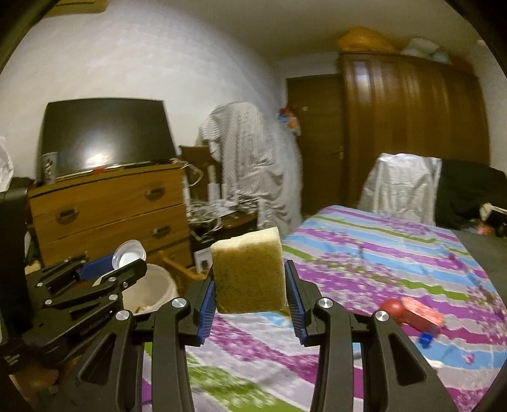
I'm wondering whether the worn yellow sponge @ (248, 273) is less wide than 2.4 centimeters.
No
